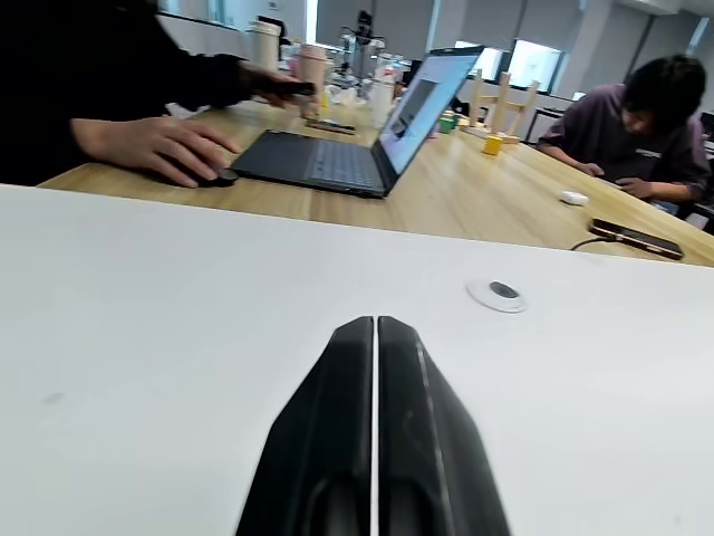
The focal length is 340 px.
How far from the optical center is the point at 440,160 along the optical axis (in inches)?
28.62

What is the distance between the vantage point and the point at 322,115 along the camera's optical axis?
2.927 ft

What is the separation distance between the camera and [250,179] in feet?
1.493

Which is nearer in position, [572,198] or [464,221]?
[464,221]

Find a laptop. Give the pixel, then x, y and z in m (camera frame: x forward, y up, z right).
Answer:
(348, 163), at (0.566, 0.214, -0.026)

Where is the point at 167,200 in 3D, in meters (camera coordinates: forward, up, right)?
(0.360, 0.096, -0.209)

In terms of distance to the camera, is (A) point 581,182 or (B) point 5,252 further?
(A) point 581,182

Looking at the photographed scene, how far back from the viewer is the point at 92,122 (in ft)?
1.387

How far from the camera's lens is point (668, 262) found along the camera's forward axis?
44.1 centimetres

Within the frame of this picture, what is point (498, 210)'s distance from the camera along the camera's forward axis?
0.520 meters

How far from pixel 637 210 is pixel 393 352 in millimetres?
830

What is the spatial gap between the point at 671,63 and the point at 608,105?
0.186 meters

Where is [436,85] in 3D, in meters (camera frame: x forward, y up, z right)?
(0.475, 0.289, 0.101)

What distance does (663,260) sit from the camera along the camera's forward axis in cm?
47.4

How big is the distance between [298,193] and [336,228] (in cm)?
11.2

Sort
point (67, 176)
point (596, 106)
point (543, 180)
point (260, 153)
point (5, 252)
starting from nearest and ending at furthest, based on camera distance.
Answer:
point (5, 252) → point (67, 176) → point (260, 153) → point (543, 180) → point (596, 106)

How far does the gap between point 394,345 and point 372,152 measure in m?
0.645

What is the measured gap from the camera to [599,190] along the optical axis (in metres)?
0.763
